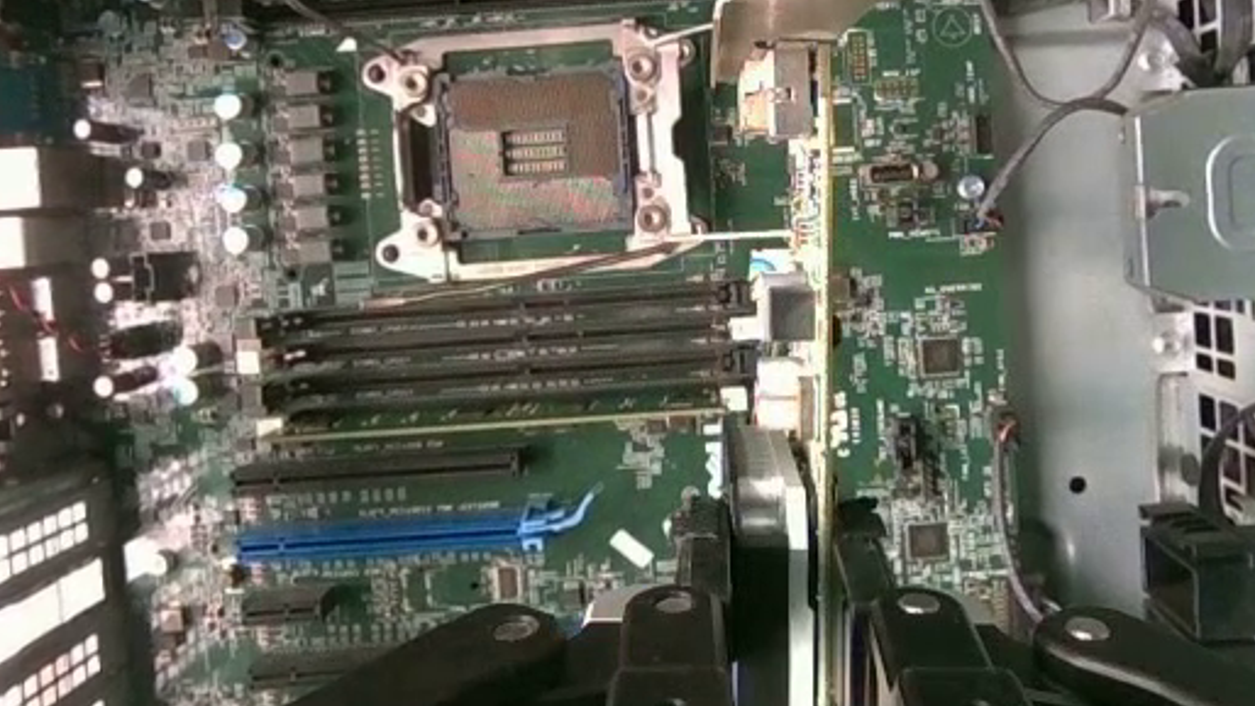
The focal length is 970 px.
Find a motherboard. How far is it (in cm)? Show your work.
Pixel: (926, 355)
Endpoints: (42, 360), (1000, 304)
Size in pixels = √((1000 - 42)² + (360 - 304)²) = 960 px
Real size ≈ 29.3 cm
Depth = focal length × real size / size in pixels = 970 × 29.3 / 960 = 29.6 cm
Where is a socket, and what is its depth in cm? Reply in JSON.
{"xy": [533, 150], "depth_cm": 29.7}
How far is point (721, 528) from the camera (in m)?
0.136
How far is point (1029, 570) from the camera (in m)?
0.312
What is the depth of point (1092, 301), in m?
0.317
